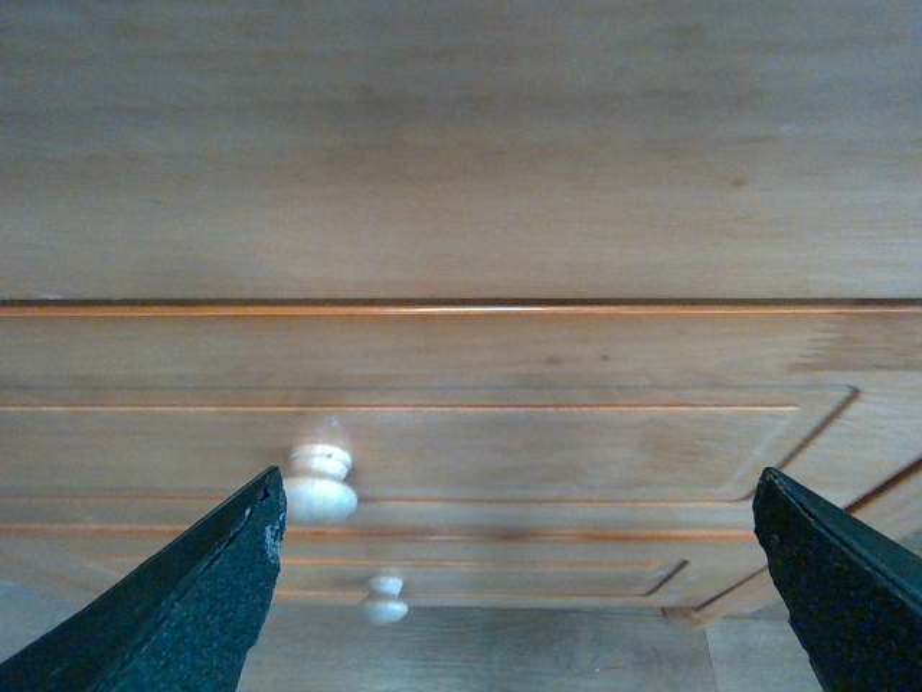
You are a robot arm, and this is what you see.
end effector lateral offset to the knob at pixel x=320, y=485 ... Left 4.8 centimeters.
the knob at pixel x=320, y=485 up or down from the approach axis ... Down.
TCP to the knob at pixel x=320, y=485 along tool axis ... 4.6 centimeters.
